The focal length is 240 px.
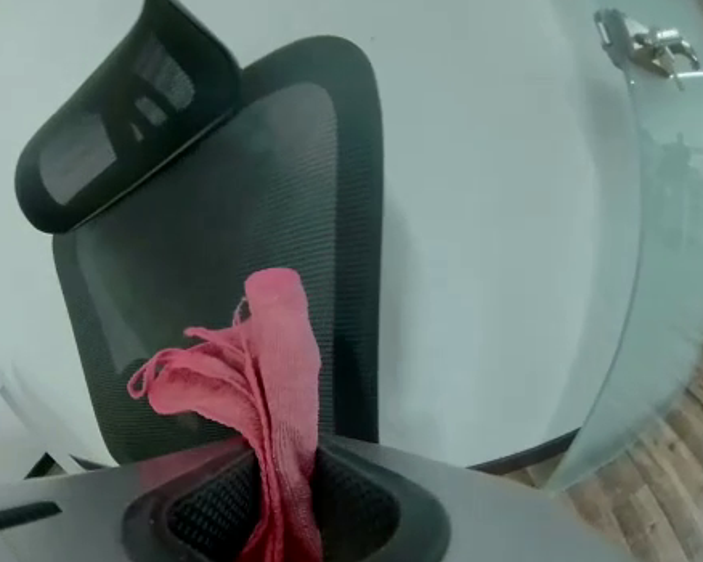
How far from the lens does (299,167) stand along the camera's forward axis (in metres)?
0.19

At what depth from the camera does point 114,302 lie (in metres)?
0.22

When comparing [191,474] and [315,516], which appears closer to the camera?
[191,474]

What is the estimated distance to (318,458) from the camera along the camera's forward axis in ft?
0.26

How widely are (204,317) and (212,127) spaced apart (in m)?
0.18

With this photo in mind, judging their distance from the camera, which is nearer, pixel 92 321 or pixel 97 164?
pixel 97 164

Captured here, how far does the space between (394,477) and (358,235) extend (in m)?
0.16

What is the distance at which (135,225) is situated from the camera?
0.697ft

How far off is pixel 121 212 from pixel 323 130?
26.0cm

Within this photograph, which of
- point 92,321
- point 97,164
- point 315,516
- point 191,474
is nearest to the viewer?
point 191,474

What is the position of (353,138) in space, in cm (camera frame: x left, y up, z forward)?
(-0.5, 11.0, 18.1)

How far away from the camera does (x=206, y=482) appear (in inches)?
1.88

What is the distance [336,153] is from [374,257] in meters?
0.09

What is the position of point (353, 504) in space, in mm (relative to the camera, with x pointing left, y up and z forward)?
(-5, -73, 61)

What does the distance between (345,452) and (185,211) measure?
245mm

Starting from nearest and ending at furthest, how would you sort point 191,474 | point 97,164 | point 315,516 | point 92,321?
point 191,474 < point 315,516 < point 97,164 < point 92,321

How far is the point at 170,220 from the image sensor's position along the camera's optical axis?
205 mm

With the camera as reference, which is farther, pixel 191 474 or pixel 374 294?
pixel 374 294

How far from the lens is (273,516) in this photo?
2.72 inches

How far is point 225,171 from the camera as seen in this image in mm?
195

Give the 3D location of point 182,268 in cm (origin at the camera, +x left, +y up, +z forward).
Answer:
(16.9, 1.7, 20.8)

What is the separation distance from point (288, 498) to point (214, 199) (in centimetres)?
23.2

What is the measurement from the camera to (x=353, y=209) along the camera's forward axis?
0.608ft
